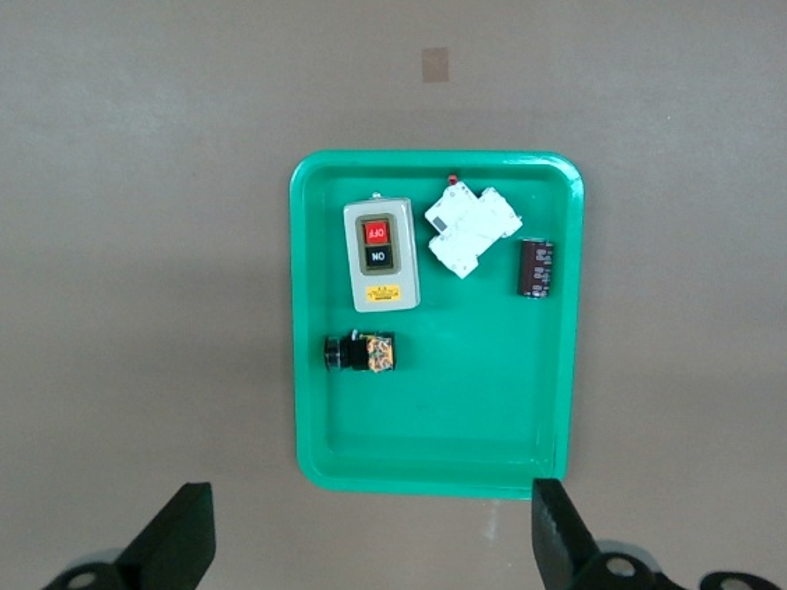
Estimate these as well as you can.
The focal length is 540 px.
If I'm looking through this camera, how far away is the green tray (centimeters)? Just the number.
54.4
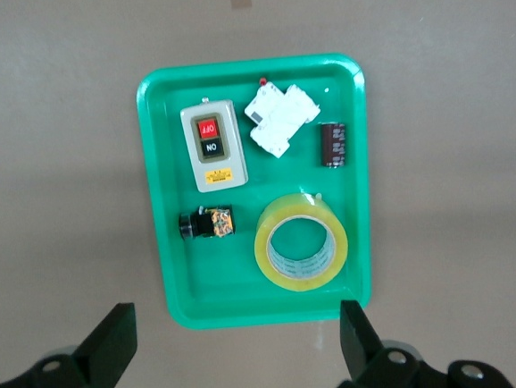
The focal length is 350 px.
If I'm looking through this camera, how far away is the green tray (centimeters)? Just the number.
47.3
